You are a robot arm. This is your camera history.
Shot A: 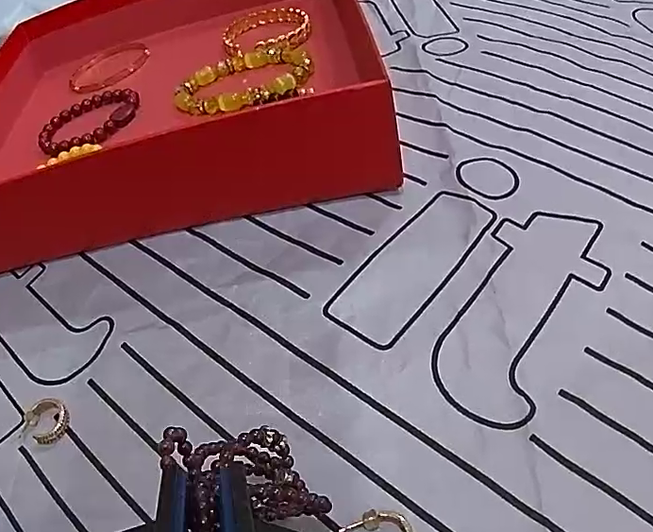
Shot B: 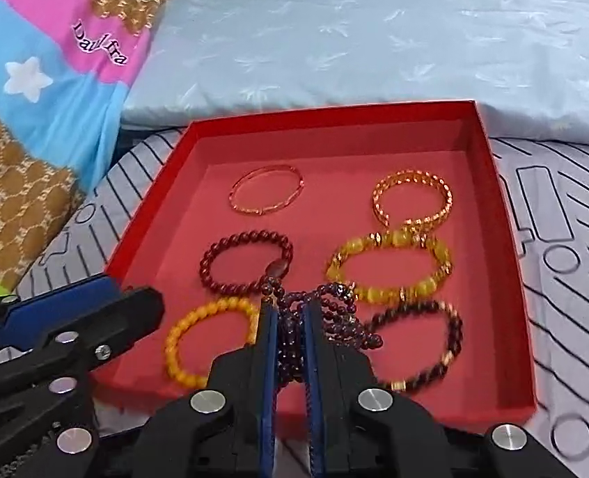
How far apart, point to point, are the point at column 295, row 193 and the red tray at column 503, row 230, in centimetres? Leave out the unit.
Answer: 16.5
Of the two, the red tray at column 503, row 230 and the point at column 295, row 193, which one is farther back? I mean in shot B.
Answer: point at column 295, row 193
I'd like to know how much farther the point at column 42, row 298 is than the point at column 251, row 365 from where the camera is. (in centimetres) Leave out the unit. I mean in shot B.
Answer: 5.2
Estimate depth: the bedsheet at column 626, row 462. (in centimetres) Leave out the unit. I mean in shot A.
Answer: 15.0
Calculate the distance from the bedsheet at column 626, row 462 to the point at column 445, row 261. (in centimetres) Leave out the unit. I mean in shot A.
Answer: 9.5
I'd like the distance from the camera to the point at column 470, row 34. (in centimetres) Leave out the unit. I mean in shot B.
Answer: 40.0
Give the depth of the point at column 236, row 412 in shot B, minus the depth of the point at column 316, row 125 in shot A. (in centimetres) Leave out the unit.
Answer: -13.3
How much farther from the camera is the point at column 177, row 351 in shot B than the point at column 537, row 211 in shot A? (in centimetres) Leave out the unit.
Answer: 4.1
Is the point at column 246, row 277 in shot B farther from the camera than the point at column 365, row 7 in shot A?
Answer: Nope
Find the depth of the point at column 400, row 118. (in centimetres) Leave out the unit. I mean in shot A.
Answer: 27.4
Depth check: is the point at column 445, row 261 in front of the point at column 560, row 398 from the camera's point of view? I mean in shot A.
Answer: Nope
